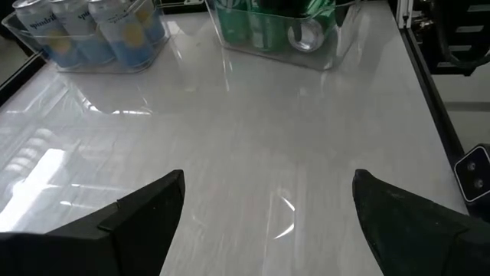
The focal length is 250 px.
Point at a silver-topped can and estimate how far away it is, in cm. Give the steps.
Location: (36, 16)
Edges: (36, 40), (61, 24)
Apparent span = sqrt((61 - 36)^2 + (40 - 24)^2) = 30 px
Real span: about 5.6 cm
Depth = focal length * real span / apparent span = 250 * 5.6 / 30 = 46.7 cm
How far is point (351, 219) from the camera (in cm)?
25.4
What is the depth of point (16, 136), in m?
0.409
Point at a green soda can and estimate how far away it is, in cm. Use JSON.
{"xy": [239, 34], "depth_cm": 45.0}
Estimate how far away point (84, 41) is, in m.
0.455
